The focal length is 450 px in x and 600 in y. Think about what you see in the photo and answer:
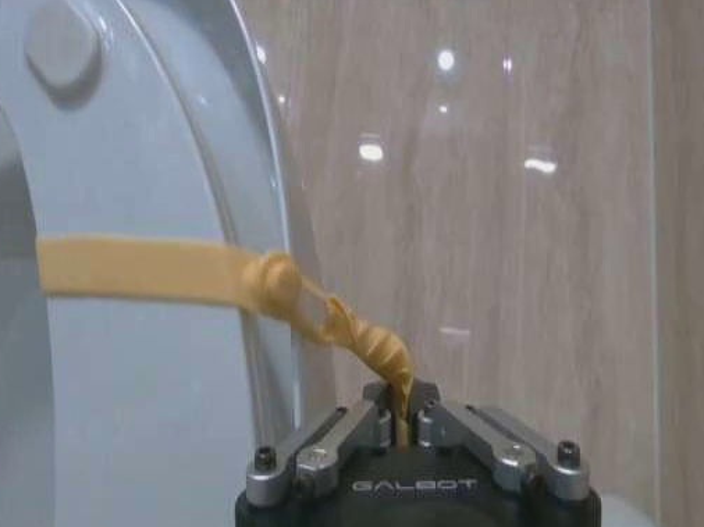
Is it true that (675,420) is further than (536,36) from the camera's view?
No

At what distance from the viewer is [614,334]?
49.8cm

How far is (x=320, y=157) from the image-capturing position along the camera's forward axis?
0.621 meters

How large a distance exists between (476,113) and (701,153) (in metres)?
0.255

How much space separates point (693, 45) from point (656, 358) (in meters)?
0.254

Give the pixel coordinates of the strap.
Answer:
(159, 269)

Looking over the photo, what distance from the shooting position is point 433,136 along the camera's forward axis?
1.949 ft

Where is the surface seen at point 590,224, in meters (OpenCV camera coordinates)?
(0.289, -0.036, 0.527)

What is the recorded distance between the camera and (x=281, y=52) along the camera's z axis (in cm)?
65.6

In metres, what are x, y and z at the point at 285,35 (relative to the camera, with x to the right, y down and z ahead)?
(-0.094, -0.247, 0.659)

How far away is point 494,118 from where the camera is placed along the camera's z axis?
58.1 centimetres

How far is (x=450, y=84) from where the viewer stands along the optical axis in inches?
23.71

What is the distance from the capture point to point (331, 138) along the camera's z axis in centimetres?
62.3

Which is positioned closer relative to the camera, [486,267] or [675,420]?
[675,420]

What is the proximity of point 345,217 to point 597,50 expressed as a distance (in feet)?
1.204

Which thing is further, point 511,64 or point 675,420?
point 511,64

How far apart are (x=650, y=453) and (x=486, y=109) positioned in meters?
0.361

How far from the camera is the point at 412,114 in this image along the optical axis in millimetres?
605
